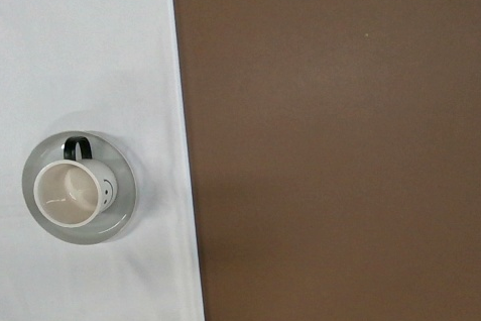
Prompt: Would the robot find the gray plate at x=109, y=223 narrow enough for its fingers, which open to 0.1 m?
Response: Nope

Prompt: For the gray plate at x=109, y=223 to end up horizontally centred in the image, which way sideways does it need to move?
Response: Right

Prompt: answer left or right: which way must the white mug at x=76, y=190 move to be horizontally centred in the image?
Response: Right

